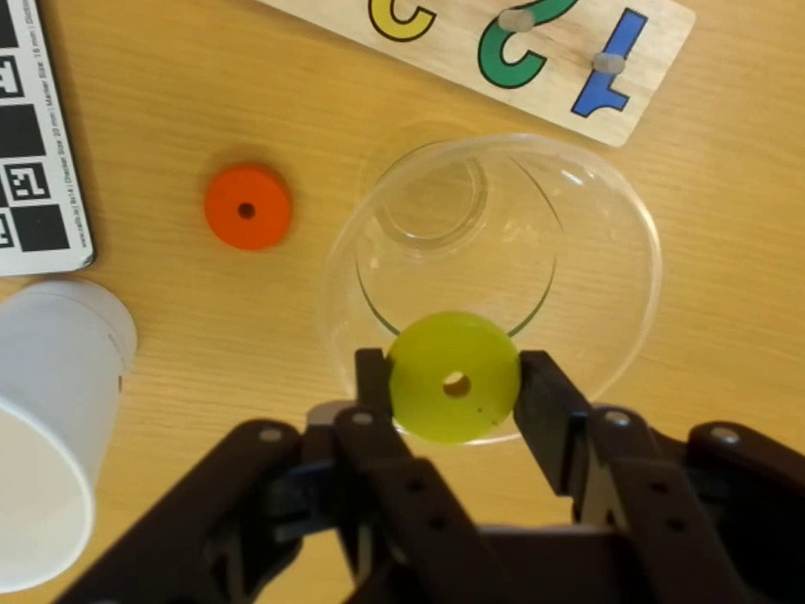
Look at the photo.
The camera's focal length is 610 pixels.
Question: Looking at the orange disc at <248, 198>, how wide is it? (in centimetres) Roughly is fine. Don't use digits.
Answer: four centimetres

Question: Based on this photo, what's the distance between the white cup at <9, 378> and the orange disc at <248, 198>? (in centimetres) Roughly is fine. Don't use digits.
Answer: eleven centimetres

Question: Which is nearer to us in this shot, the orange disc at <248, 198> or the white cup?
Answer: the white cup

